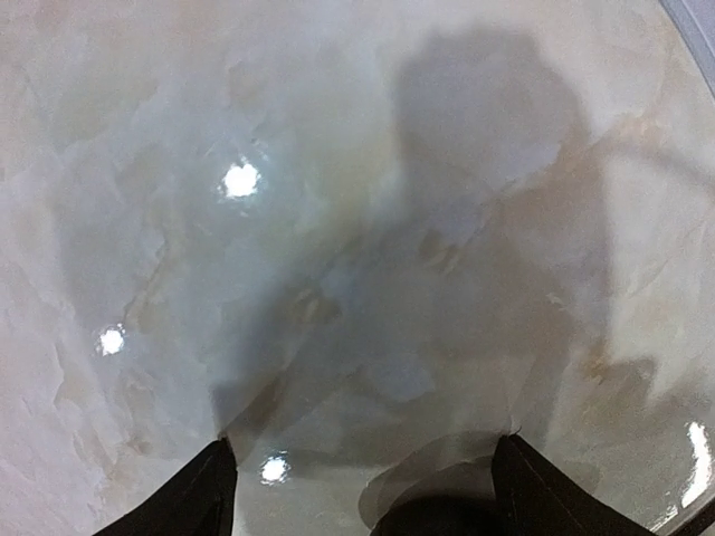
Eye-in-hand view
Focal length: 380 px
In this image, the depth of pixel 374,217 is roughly 0.076 m.
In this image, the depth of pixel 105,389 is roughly 0.089 m.
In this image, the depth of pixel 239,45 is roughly 0.066 m.
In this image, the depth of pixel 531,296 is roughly 0.081 m.
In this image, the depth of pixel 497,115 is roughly 0.071 m.
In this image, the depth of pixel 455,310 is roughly 0.082 m.
